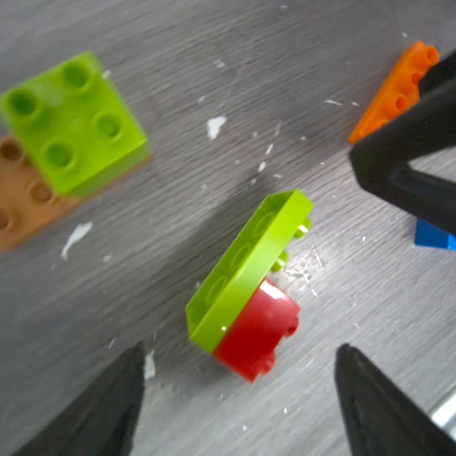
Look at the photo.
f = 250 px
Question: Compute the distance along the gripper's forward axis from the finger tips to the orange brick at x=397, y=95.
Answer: roughly 8.2 centimetres

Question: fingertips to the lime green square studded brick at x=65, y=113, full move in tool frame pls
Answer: left 5.1 centimetres / up 8.0 centimetres / forward 2.0 centimetres

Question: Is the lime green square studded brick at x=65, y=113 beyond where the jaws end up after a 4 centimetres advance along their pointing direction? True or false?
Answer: false

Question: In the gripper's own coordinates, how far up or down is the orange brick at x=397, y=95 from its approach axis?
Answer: up 8.2 centimetres

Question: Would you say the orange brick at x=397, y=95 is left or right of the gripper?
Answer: right

